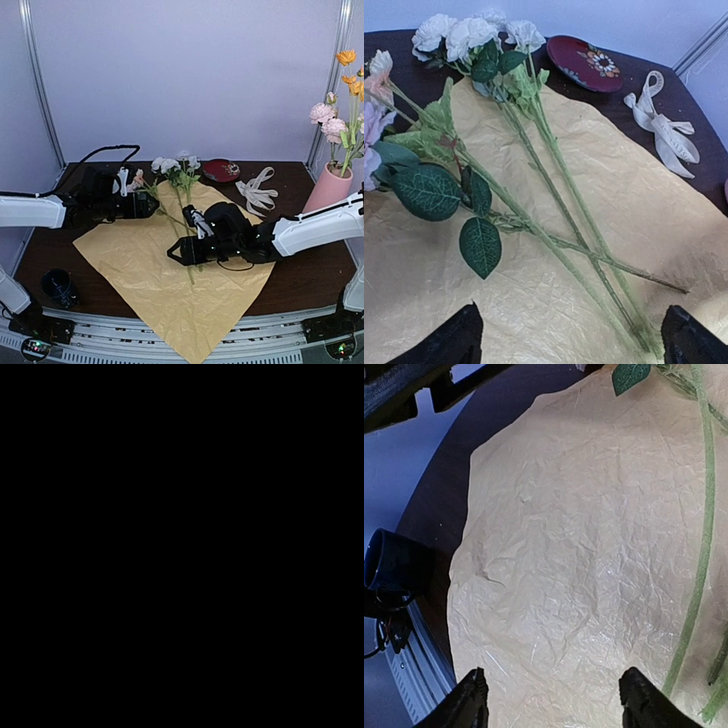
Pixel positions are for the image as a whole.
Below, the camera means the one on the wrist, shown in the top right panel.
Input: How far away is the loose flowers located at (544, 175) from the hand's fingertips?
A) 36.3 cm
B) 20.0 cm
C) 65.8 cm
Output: B
